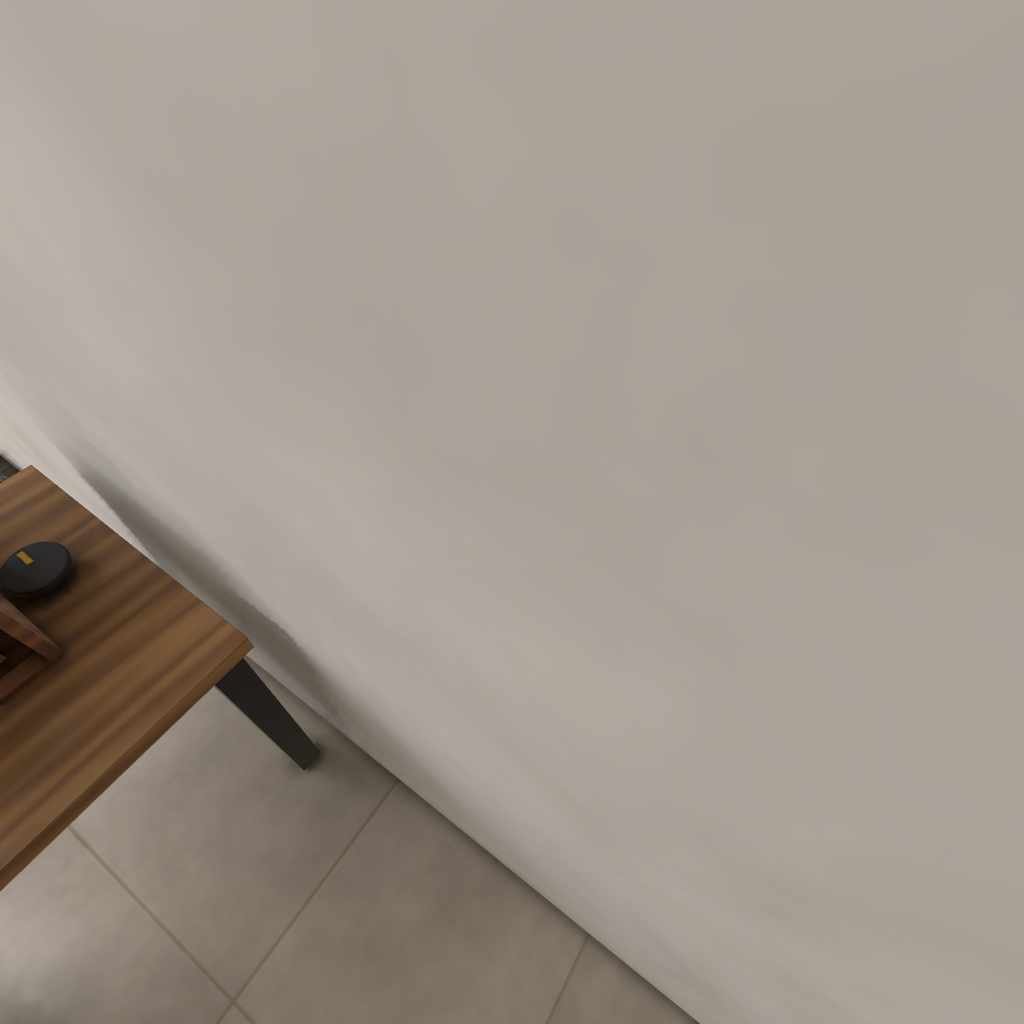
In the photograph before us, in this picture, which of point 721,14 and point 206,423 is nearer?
point 721,14

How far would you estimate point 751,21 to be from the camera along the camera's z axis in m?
0.12

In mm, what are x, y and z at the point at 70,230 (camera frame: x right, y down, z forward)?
(-299, -190, 376)

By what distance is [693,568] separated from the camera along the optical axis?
0.24 metres

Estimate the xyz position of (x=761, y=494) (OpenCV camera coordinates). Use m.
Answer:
(0.086, -0.006, 0.192)

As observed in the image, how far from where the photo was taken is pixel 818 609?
0.697 ft

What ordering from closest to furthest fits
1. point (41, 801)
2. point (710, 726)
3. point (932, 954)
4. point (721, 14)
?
1. point (721, 14)
2. point (710, 726)
3. point (932, 954)
4. point (41, 801)

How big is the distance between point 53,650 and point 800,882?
3.321ft

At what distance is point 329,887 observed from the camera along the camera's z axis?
1.36 metres

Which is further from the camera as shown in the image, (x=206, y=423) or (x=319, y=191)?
(x=206, y=423)

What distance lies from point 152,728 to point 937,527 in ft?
3.22

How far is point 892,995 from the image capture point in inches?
17.36

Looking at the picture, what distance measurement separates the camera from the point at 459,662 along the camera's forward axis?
514 millimetres

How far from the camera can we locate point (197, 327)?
36.2 centimetres

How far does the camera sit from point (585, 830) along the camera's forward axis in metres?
0.67

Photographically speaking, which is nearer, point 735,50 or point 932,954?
point 735,50

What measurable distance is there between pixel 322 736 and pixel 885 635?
1622 mm

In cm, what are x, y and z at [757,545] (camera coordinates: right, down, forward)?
(9.2, 1.3, 20.9)

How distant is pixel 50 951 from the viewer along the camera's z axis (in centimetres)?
124.7

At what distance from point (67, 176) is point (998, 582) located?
0.49 metres

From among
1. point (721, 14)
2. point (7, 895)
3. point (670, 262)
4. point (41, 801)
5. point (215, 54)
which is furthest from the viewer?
point (7, 895)

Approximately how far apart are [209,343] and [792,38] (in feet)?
1.19

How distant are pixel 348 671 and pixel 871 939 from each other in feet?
2.31
